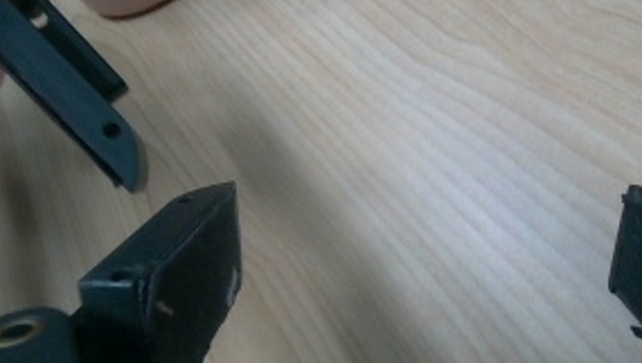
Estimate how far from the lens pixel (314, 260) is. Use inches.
I'd say 6 inches.

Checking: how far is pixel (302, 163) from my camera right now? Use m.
It's 0.18 metres away.

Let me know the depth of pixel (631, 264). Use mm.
Somewhere near 83 millimetres.

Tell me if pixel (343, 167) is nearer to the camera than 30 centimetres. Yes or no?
Yes.

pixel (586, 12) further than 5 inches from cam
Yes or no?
Yes.

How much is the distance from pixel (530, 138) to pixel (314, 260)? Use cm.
Straight line: 8 centimetres.

